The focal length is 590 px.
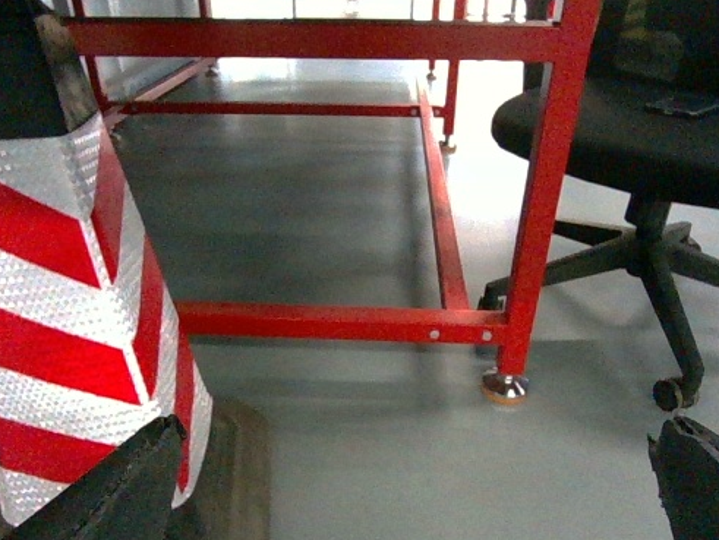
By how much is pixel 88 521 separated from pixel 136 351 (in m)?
0.55

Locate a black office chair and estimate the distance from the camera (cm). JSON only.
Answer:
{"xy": [674, 114], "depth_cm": 93.3}

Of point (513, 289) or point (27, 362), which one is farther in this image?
point (513, 289)

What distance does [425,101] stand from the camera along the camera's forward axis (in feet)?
7.22

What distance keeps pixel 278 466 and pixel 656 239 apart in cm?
79.4

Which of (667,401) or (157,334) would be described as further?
(667,401)

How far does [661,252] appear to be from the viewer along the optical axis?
1079 mm

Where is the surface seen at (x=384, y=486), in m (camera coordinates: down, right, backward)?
(0.308, 0.035, -0.815)

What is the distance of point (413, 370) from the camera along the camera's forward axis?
3.410ft

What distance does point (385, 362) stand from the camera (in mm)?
1065

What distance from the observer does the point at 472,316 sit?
0.93m

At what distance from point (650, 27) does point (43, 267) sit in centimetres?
112.3

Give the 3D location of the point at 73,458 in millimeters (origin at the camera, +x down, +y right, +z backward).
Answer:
(199, -300, -607)

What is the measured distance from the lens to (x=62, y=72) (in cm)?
51.0

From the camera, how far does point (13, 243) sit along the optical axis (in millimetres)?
520

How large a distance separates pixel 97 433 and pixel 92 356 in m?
0.09

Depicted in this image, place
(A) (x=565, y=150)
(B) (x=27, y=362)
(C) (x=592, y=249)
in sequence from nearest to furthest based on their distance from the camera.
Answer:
(B) (x=27, y=362)
(A) (x=565, y=150)
(C) (x=592, y=249)

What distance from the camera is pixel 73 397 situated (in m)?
0.58
